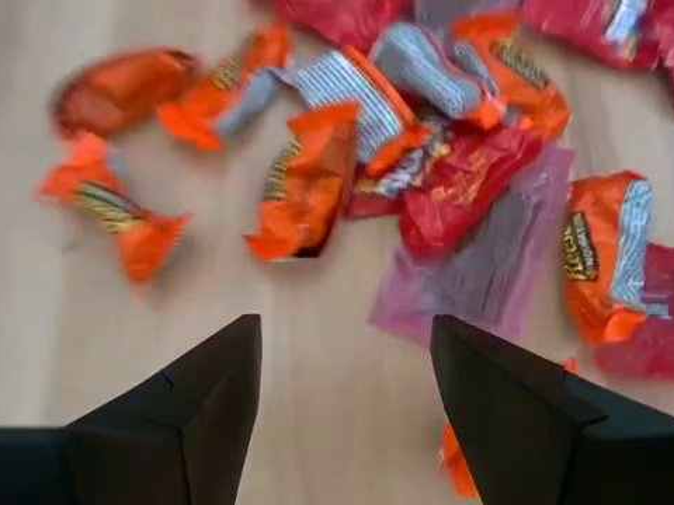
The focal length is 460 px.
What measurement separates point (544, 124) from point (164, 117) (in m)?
0.175

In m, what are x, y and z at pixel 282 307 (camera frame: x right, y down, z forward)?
(-0.024, 0.024, 0.196)

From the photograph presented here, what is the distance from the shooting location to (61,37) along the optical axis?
0.757 feet

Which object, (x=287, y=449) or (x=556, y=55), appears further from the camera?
(x=556, y=55)

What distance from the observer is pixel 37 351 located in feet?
0.607

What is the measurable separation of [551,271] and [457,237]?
0.152 ft

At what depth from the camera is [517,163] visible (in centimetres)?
20.7

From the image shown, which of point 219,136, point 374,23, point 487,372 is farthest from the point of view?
point 374,23

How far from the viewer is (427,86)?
0.210 metres

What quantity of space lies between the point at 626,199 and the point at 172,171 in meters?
0.199

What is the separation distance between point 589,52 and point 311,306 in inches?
7.61

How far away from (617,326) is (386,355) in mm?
89

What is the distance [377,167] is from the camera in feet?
0.663

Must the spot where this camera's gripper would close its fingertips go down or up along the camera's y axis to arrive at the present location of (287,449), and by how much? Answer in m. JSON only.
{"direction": "down", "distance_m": 0.059}

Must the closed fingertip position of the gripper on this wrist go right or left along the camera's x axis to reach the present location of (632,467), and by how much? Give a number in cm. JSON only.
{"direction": "right", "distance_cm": 2.8}

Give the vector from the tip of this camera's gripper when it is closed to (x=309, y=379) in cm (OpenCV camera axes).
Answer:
(-1.6, 3.3, 7.9)

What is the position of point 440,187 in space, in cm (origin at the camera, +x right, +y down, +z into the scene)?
(4.5, -2.9, 20.3)

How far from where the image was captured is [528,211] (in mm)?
211

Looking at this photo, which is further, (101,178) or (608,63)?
(608,63)

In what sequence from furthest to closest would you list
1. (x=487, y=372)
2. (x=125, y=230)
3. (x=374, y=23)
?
(x=374, y=23)
(x=125, y=230)
(x=487, y=372)

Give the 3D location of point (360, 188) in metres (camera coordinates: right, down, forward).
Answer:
(0.010, -0.028, 0.204)

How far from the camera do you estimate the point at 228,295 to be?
0.196 metres

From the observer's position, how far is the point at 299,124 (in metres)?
0.201

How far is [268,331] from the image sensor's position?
193 mm

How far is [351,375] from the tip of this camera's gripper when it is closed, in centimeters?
8.6

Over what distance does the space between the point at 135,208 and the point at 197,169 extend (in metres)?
0.040

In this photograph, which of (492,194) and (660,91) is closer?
(492,194)
